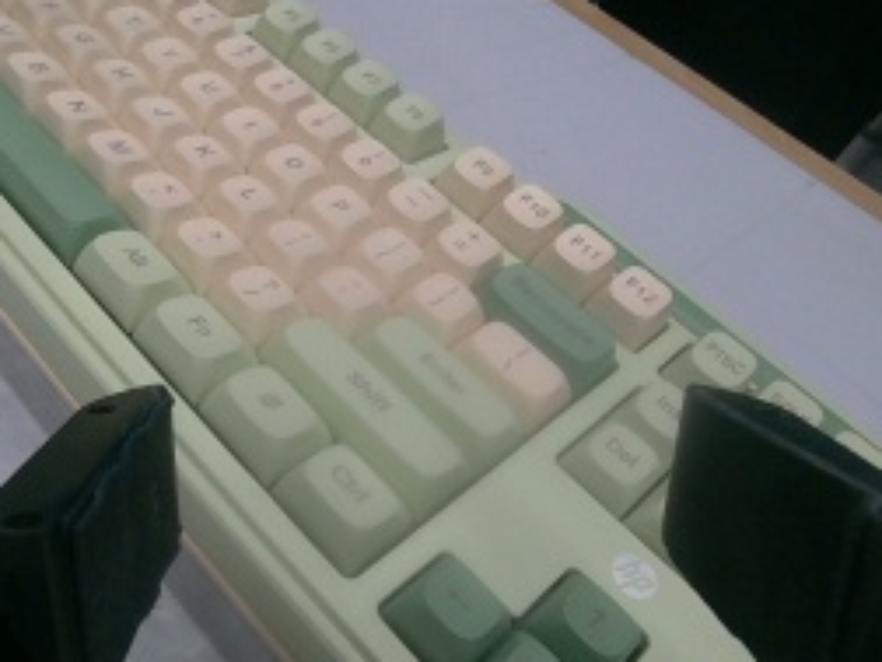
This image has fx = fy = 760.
the Ctrl key located at 334,495 vs the keyboard nearer camera:
The Ctrl key
est. distance the long green spacebar located at 12,145 to the Ctrl key located at 334,495:
11.7 cm
width (the Ctrl key located at 334,495):
2.3 cm
the long green spacebar distance from viewpoint:
18.0 cm
